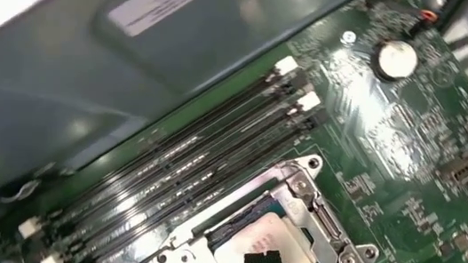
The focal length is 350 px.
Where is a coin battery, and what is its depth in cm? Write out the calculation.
Location: (396, 59)
Endpoints: (374, 61), (417, 61)
Size in the image = 417 - 374 = 43 px
Actual size: about 2.2 cm
Depth = focal length * actual size / size in the image = 350 * 2.2 / 43 = 17.9 cm
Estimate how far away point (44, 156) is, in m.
0.14
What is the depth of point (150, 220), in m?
0.18
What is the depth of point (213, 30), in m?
0.12
